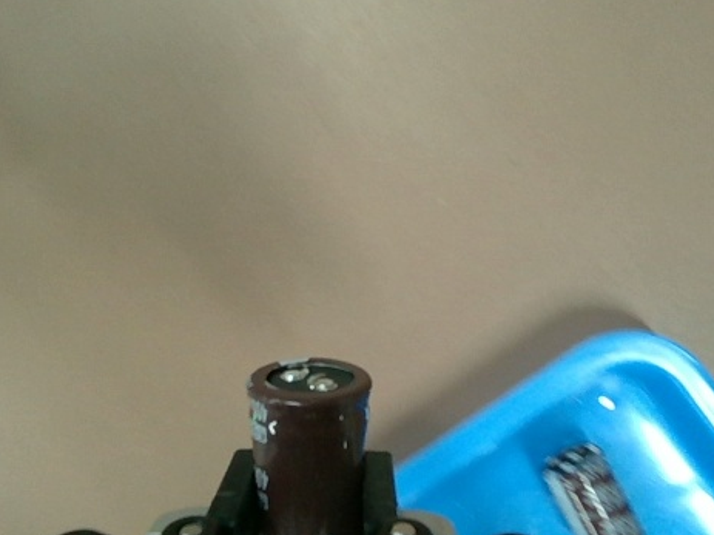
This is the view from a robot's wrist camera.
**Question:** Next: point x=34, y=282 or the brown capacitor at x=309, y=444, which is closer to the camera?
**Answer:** the brown capacitor at x=309, y=444

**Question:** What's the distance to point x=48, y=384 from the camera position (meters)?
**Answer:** approx. 0.345 meters

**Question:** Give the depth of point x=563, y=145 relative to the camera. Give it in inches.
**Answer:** approx. 11.6 inches

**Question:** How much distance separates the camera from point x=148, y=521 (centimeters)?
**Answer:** approx. 33.9 centimeters

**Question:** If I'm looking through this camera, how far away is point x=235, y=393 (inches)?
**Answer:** approx. 12.9 inches

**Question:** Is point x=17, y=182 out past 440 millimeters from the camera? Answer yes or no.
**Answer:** no

